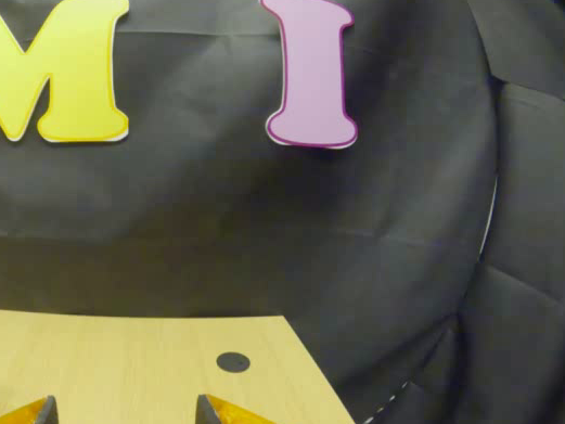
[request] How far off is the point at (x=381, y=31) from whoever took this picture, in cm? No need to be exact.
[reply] approximately 57 cm
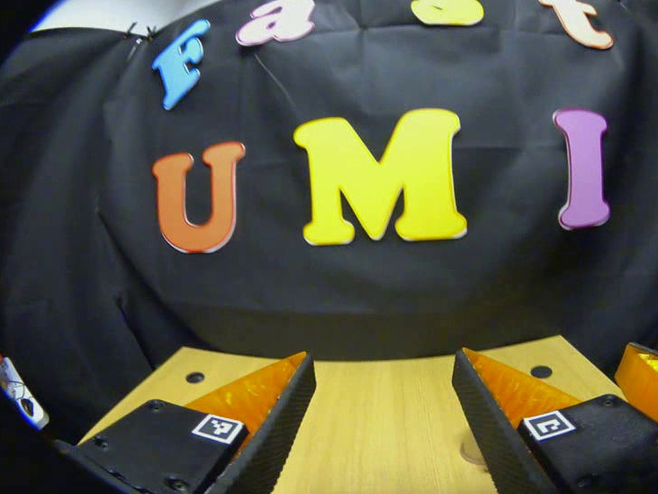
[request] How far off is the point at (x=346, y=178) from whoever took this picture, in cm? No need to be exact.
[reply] approximately 40 cm
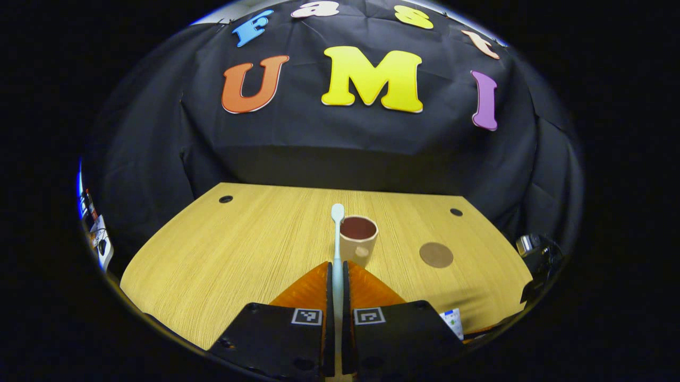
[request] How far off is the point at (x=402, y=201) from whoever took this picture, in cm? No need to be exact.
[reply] approximately 54 cm
